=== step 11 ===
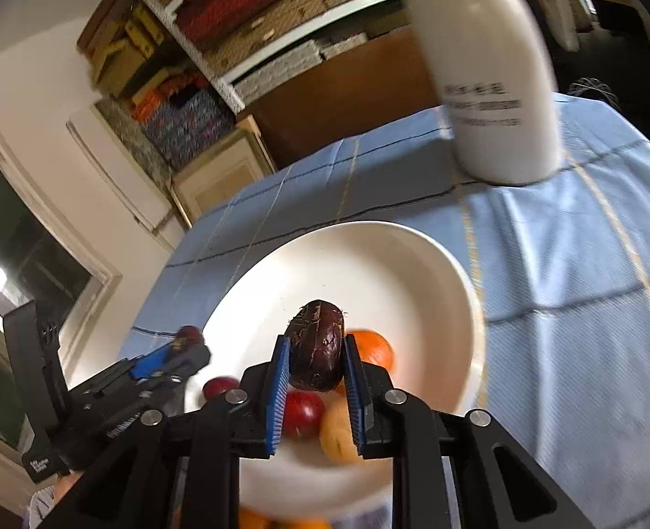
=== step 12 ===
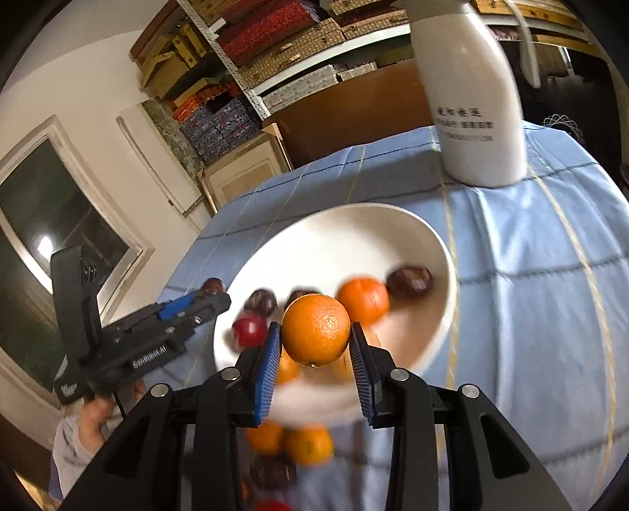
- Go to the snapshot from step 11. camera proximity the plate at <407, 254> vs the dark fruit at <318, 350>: the dark fruit
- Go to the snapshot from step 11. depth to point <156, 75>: 1047 mm
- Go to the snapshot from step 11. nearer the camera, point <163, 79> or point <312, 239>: point <312, 239>
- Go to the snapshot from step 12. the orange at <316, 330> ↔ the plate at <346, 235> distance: 215 mm
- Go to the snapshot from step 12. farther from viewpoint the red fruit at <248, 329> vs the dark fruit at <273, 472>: the red fruit
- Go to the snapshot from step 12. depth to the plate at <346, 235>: 307 mm
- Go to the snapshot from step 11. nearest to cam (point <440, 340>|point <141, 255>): point <440, 340>
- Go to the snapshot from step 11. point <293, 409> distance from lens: 162 mm
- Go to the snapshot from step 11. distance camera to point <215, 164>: 1194 mm
